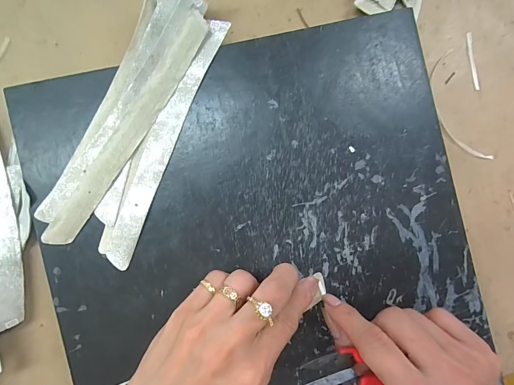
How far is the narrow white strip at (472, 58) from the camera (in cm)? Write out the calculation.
Endpoints: (467, 32), (476, 91)
Real size ≈ 5.0 cm
Size in pixels = √((476 - 467)² + (91 - 32)²) = 60 px
Focal length ≈ 300 px
Distance = focal length · real size / size in pixels = 300 · 5.0 / 60 = 25.0 cm
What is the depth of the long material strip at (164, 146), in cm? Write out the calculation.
Endpoints: (213, 21), (111, 262)
Real size ≈ 19.2 cm
Size in pixels = √((213 - 111)² + (262 - 21)²) = 262 px
Distance = focal length · real size / size in pixels = 300 · 19.2 / 262 = 22.0 cm
